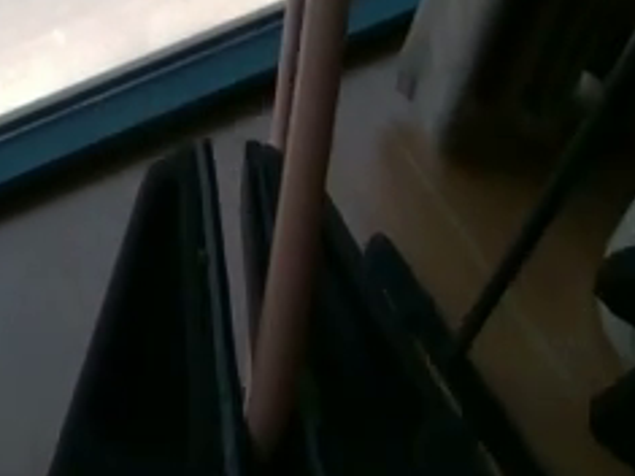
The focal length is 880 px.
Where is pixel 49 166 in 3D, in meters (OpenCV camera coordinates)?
(-0.420, -0.113, 1.336)

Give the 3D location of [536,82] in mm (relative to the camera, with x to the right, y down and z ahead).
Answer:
(297, -219, 1301)

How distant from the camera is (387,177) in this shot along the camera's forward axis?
1417 millimetres

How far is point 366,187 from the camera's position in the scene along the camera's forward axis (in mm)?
1407

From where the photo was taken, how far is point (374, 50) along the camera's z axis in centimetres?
153.0

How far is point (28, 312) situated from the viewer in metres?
1.251

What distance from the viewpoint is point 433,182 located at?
1421mm

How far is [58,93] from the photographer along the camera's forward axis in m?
1.417

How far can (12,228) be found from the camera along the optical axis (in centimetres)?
131.2

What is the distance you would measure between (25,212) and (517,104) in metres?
0.750

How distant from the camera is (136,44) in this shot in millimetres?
1490

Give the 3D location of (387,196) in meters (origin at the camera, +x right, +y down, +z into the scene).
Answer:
(0.100, -0.066, 1.401)

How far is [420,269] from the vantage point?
1351 millimetres
